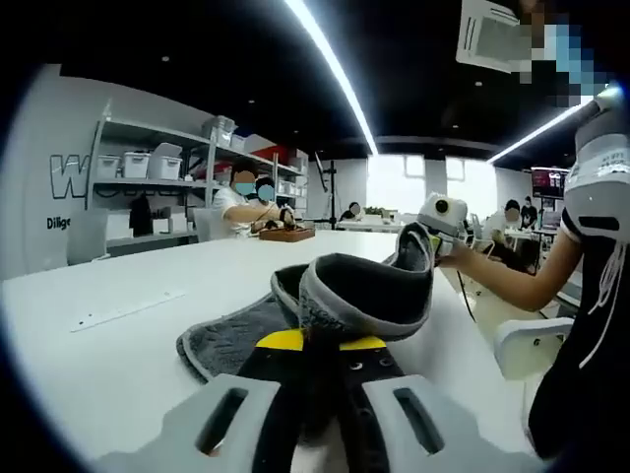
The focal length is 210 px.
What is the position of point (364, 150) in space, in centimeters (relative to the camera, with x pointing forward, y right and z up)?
(561.9, 134.2, 250.8)

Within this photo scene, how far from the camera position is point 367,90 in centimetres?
280.8

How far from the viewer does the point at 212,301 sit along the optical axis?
0.363 m

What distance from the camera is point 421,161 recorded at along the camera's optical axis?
5264 mm

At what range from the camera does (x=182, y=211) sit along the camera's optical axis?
2.258 meters

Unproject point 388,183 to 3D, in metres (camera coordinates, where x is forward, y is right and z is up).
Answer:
(5.639, 2.004, 1.512)

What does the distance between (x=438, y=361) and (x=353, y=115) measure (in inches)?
173.83

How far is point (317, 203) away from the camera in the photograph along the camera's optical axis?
5916 millimetres

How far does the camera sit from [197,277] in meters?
0.488

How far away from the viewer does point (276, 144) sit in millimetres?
4873

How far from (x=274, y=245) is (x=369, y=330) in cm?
99.1

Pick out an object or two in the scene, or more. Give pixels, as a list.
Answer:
- grey terry towel (365,296)
- white table (118,355)

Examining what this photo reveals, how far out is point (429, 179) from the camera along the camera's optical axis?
17.148ft

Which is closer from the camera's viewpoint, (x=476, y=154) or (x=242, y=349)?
(x=242, y=349)

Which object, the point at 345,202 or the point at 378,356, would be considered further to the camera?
the point at 345,202

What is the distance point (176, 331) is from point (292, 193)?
428.8 cm

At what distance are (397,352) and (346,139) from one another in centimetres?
551.7

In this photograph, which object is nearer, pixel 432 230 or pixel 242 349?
pixel 242 349
